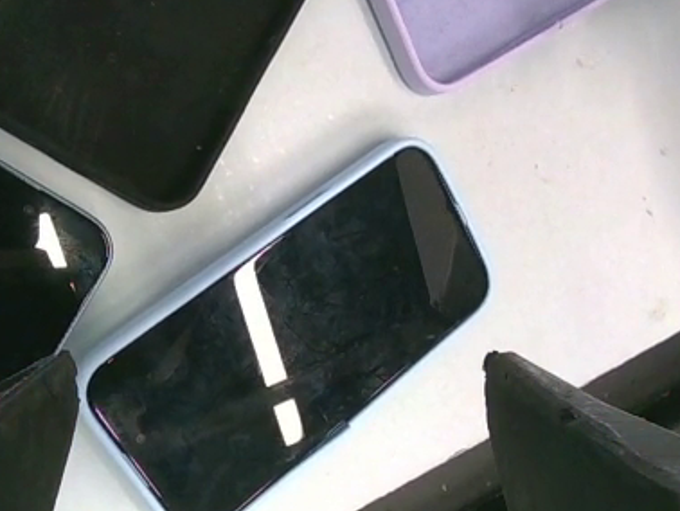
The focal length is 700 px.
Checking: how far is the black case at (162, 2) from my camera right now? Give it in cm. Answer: Estimated at 21.7 cm.
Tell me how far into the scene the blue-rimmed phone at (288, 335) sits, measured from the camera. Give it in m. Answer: I'd say 0.234 m.
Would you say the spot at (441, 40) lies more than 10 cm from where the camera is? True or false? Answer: true
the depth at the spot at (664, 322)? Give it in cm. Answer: Estimated at 34.4 cm.
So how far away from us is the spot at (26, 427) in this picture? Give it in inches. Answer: I'd estimate 4.6 in.
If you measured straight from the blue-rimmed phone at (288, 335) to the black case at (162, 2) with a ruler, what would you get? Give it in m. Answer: It's about 0.113 m.
